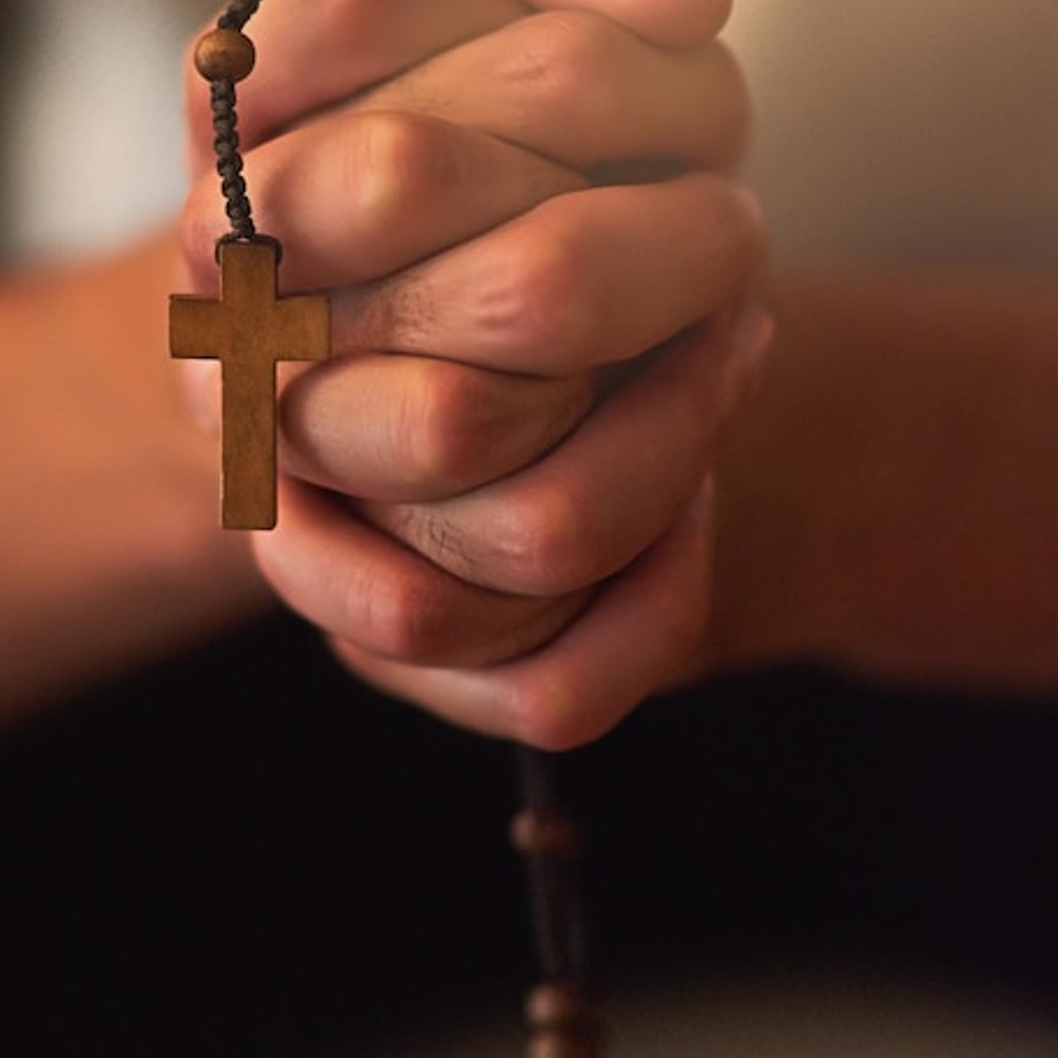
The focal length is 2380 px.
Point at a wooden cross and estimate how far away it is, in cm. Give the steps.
Pixel: (248, 366)
Endpoints: (248, 244), (248, 529)
Span in the image = 529 - 244 = 285 px
Actual span ~ 3.9 cm
Depth = focal length * actual span / span in the image = 2380 * 3.9 / 285 = 32.6 cm
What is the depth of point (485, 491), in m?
0.342
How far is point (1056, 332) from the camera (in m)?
0.435
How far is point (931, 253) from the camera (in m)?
0.435
